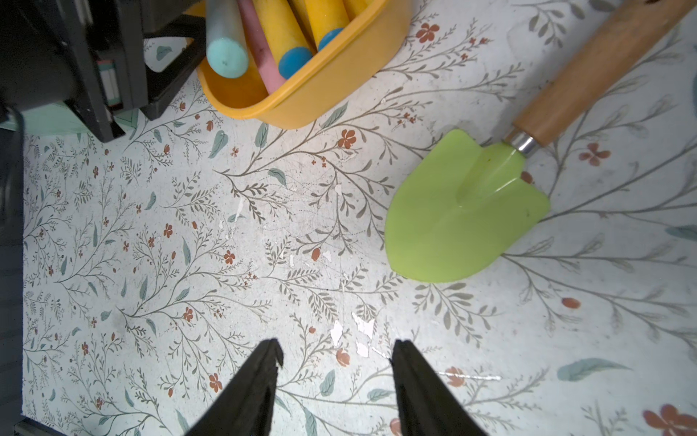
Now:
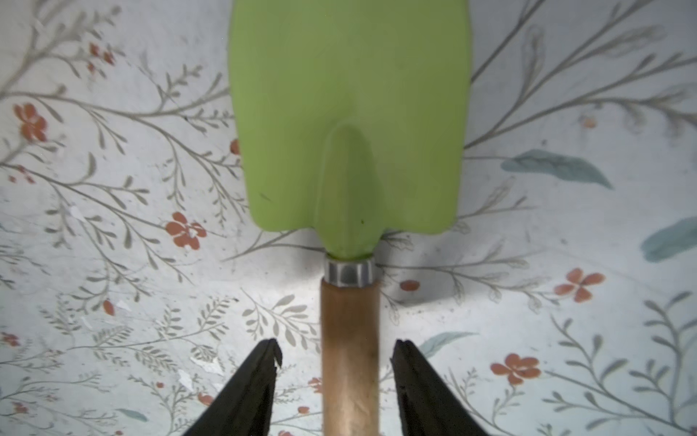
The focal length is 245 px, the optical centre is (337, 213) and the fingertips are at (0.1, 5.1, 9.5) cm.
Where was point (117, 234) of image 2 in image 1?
[356, 207]
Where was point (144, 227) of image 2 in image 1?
[377, 207]
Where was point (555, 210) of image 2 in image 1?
out of view
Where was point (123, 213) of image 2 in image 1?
[369, 196]
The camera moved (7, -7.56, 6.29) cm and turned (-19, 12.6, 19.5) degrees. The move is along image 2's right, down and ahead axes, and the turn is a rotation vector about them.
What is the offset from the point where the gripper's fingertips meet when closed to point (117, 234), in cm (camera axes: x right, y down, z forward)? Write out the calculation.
Same point in image 1: (356, 207)
Lens distortion: small
With the camera's turn undone = (356, 207) rotated by (19, -12.6, -19.5) degrees = (284, 126)
Shift in x = 284 - 117 = 167 px
Pixels from centre = 284 - 337 = -53 px
Depth = (focal length × move right - pixels from centre × move ahead) / shift = (245 × 7 - (-53) × 6.29) / 167 = (1715 - (-333.37)) / 167 = 2048.37 / 167 = 12.3 cm
Right of the camera = (x - centre x) × depth / focal length = (117 - 337) × 12.3 / 245 = -11.0 cm
Down from the camera = (y - centre y) × depth / focal length = (234 - 213) × 12.3 / 245 = 1.1 cm
From the fingertips = (right, down, depth) - fingertips = (-11.0, 1.1, 12.3) - (0.1, 5.1, 9.5) = (-11.1, -4.0, 2.8) cm
Between the fingers? no
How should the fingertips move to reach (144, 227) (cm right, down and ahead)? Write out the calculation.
Same point in image 1: (377, 207)
Lens distortion: small
With the camera's turn undone = (377, 207) rotated by (19, -12.6, -19.5) degrees = (305, 119)
Shift in x = 305 - 144 = 161 px
Pixels from centre = 305 - 337 = -32 px
Depth = (focal length × move right - pixels from centre × move ahead) / shift = (245 × 7 - (-32) × 6.29) / 161 = (1715 - (-201.28)) / 161 = 1916.28 / 161 = 11.9 cm
Right of the camera = (x - centre x) × depth / focal length = (144 - 337) × 11.9 / 245 = -9.4 cm
Down from the camera = (y - centre y) × depth / focal length = (227 - 213) × 11.9 / 245 = 0.7 cm
From the fingertips = (right, down, depth) - fingertips = (-9.4, 0.7, 11.9) - (0.1, 5.1, 9.5) = (-9.5, -4.4, 2.4) cm
Between the fingers? no
